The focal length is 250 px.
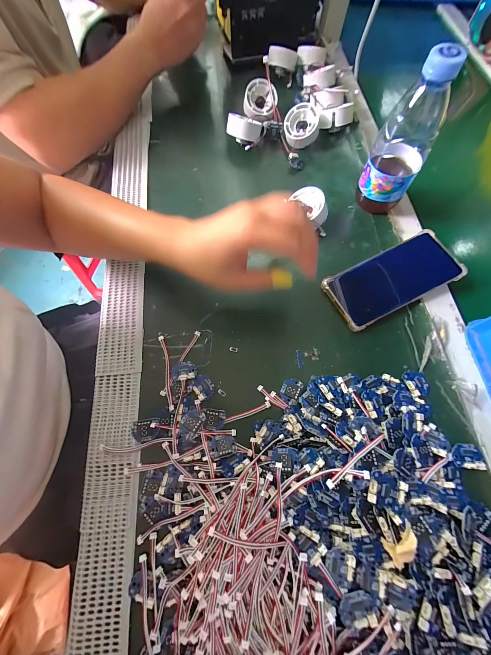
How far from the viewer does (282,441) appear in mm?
255

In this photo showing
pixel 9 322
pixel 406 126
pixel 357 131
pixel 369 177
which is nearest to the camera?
pixel 9 322

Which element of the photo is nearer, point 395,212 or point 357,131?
point 395,212

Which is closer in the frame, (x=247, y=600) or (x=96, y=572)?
(x=247, y=600)

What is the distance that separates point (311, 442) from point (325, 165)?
1.386 ft

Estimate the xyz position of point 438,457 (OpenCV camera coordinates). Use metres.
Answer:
(0.195, 0.131, 0.250)

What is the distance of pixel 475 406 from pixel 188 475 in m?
0.316

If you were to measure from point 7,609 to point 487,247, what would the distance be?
1.647m

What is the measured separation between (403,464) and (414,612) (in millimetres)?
109

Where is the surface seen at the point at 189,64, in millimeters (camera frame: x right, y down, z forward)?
(-119, -562, 527)

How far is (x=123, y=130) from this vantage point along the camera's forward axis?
415 mm

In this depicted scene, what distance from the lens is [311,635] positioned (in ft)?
0.624

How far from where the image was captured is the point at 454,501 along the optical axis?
0.760 ft

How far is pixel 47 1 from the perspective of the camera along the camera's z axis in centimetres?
42.5

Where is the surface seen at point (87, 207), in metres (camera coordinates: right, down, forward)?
(-0.167, -0.127, 0.259)

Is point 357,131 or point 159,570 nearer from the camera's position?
point 159,570

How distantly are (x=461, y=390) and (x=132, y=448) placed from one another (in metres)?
0.362

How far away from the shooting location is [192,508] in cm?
23.6

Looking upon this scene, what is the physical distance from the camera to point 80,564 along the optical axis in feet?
0.766

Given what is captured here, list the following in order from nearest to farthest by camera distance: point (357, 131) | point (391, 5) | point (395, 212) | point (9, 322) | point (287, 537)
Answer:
point (9, 322), point (287, 537), point (395, 212), point (357, 131), point (391, 5)

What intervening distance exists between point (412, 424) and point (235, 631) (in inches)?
9.31

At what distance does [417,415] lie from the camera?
0.257 m

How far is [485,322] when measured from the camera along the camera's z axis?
0.918ft
